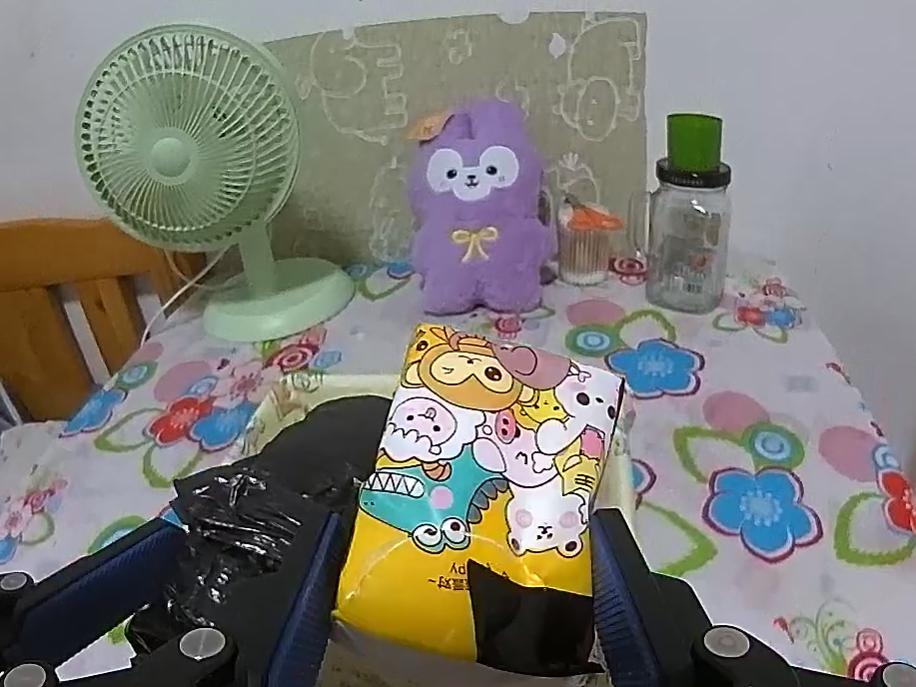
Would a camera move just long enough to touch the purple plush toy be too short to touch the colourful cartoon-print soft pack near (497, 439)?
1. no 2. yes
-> 1.
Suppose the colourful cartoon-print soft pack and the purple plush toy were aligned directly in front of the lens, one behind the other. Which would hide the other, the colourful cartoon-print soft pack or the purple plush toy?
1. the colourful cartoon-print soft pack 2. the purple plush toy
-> 1.
